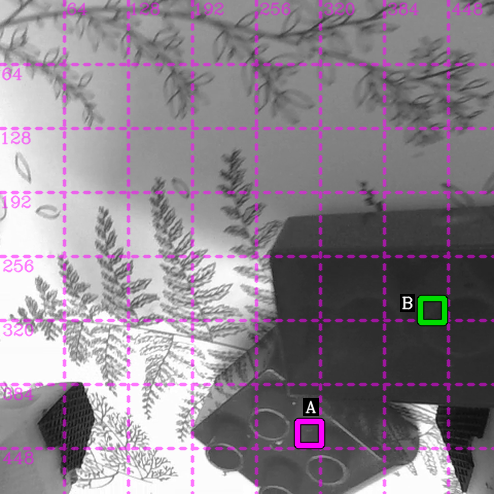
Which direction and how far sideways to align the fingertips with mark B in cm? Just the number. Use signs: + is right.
2.8
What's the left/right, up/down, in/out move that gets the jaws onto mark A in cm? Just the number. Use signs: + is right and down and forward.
0.9, 0.2, -0.8
